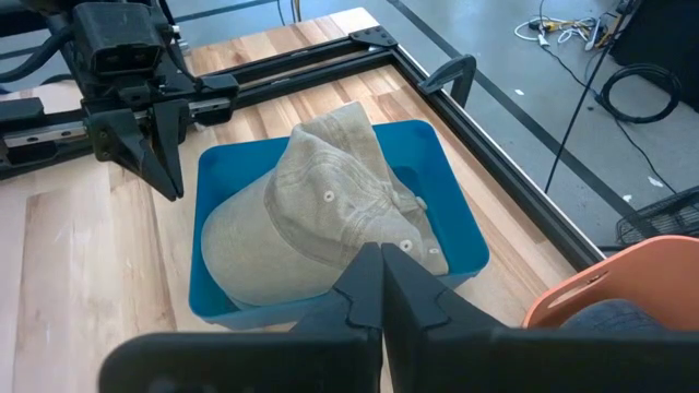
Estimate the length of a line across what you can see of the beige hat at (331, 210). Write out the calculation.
Real span ≈ 20.1 cm
Opposite edges: (204, 255), (404, 186)
Span in the image = √((404 - 204)² + (255 - 186)²) = 212 px
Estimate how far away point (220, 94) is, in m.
0.343
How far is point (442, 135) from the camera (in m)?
0.479
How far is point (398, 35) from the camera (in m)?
2.130
